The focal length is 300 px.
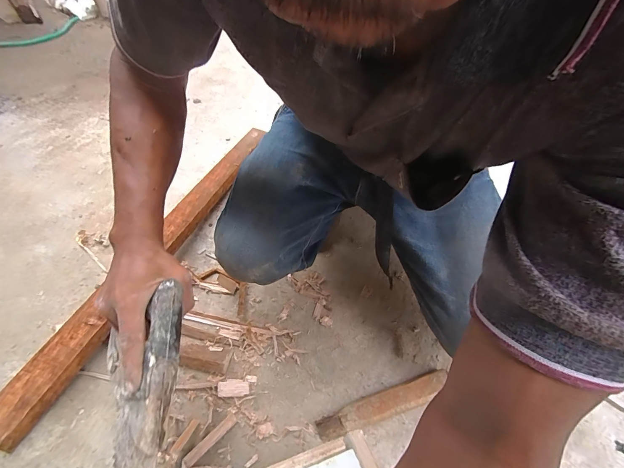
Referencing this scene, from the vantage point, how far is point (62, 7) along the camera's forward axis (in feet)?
6.27

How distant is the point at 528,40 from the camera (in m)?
0.14

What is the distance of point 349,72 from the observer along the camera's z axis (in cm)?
22.3

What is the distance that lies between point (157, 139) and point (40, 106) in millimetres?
1174

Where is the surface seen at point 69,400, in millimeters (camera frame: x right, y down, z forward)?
(-361, 249, 445)

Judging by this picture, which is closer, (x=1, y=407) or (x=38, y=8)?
(x=1, y=407)

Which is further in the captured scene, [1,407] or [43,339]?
[43,339]

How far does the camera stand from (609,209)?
131 mm

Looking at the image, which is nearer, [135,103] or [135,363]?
[135,363]

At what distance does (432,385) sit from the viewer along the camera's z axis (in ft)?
1.55

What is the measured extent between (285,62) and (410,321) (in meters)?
0.49

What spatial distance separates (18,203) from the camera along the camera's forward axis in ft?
2.47

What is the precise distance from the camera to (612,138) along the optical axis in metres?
0.13

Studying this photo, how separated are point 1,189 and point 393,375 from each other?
1034mm

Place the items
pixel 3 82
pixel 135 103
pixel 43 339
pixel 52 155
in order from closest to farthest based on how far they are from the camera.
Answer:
pixel 135 103
pixel 43 339
pixel 52 155
pixel 3 82

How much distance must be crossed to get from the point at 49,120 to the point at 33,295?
80.1 centimetres

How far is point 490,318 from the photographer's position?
170mm

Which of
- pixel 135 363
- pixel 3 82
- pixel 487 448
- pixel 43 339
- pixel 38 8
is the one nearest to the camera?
pixel 487 448

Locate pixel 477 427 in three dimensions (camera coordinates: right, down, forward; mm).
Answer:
(99, 116, 177)

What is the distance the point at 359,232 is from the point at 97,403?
573 mm

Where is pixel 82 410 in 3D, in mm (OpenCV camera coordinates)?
(-338, 261, 440)

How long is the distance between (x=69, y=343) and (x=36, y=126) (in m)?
0.96

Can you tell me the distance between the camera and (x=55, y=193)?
0.79 meters
